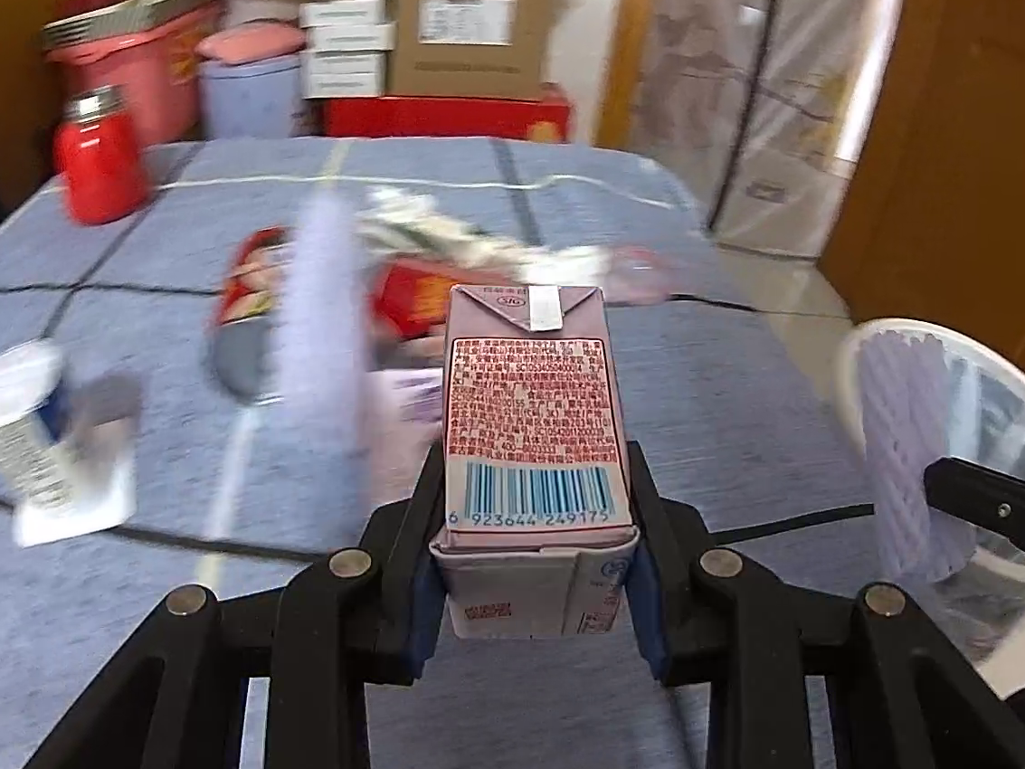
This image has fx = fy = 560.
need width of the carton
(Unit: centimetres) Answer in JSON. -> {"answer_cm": 3.3}
